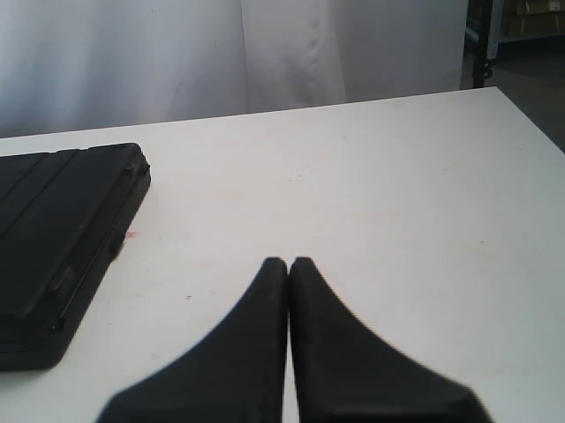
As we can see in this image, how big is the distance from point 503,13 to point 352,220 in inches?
112.84

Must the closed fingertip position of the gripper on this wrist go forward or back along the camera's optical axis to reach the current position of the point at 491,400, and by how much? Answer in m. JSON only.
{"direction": "forward", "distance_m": 0.148}

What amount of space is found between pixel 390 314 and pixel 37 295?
25.8 centimetres

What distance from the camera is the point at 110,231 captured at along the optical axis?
1.377 ft

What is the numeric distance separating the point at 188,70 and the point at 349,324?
812 millimetres

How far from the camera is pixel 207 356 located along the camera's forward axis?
7.0 centimetres

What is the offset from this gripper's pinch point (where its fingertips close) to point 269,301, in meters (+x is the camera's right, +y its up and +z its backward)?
(-0.004, 0.011, 0.029)

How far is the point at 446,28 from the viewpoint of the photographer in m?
0.84

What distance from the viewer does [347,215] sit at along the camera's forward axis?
1.438ft

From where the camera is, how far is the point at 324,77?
813 mm

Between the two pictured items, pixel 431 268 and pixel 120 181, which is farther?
pixel 120 181

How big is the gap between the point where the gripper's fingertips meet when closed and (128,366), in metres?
0.25

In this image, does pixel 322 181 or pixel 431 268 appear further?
pixel 322 181

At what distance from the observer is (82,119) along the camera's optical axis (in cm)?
87.6

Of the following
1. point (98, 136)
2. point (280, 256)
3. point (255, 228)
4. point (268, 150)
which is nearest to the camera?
point (280, 256)

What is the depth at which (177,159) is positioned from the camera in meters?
0.59

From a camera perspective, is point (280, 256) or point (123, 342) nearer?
point (123, 342)

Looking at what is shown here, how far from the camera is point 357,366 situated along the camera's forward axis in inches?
2.56

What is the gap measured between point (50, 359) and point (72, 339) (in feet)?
0.09

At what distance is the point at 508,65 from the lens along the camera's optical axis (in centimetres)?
272.0

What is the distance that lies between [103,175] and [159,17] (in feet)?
1.46

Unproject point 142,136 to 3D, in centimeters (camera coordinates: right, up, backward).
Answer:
(-21.3, 8.8, -66.8)

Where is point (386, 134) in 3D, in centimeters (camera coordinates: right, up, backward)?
(13.8, 7.8, -57.5)

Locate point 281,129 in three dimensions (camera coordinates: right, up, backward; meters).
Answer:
(-0.001, 0.092, -0.626)

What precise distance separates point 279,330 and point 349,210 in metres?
0.37

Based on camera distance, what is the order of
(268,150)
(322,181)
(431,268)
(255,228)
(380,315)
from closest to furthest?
(380,315), (431,268), (255,228), (322,181), (268,150)

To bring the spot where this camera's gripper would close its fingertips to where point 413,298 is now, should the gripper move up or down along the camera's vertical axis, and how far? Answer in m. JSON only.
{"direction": "down", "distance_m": 0.048}
